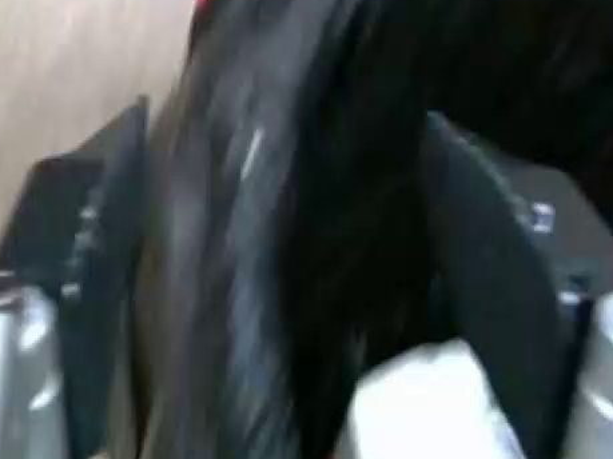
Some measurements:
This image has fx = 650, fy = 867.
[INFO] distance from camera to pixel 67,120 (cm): 41.6
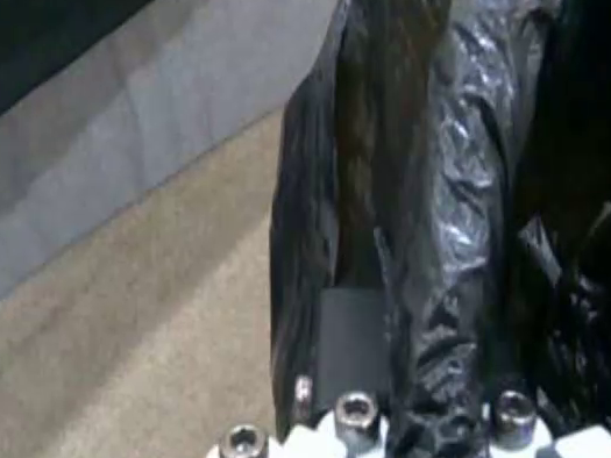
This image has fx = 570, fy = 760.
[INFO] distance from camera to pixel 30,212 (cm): 51.2
